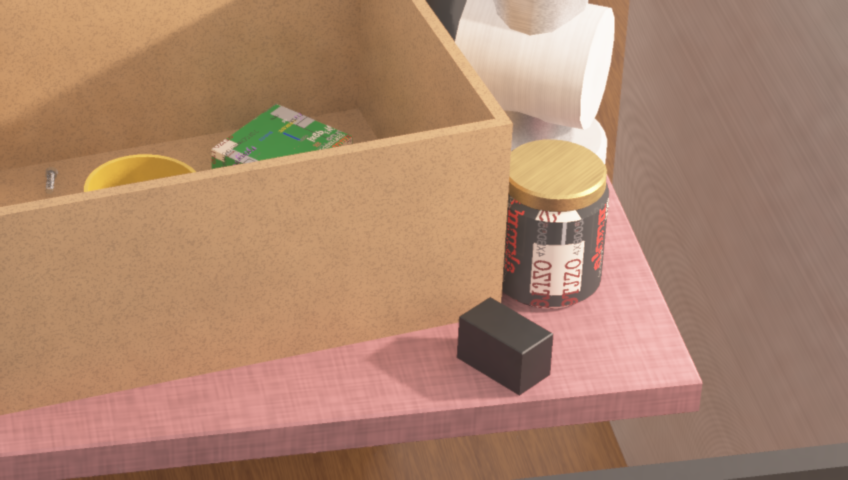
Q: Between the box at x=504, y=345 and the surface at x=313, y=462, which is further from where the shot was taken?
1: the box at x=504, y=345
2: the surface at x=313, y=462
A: 2: the surface at x=313, y=462
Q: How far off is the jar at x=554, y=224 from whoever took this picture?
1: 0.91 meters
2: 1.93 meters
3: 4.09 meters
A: 2: 1.93 meters
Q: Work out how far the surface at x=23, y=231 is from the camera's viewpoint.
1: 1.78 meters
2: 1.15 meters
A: 1: 1.78 meters
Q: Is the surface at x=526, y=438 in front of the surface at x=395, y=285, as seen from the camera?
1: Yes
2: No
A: 2: No
